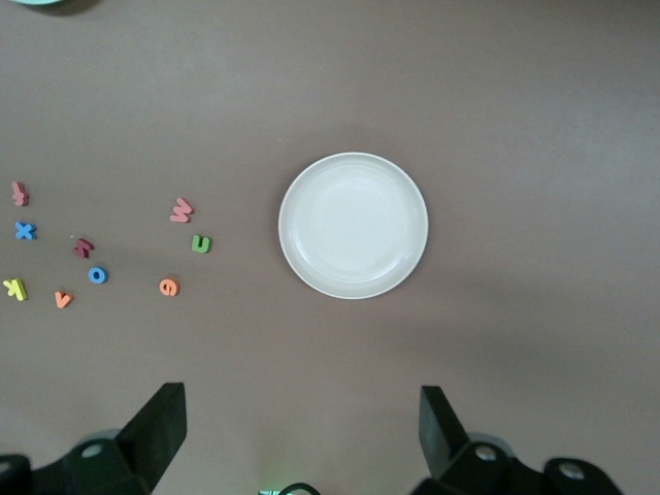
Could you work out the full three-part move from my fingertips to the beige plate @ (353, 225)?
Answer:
You'd move 1.7 inches right, 1.9 inches up and 15.6 inches forward.
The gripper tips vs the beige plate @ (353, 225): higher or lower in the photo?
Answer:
The gripper tips are lower in the photo.
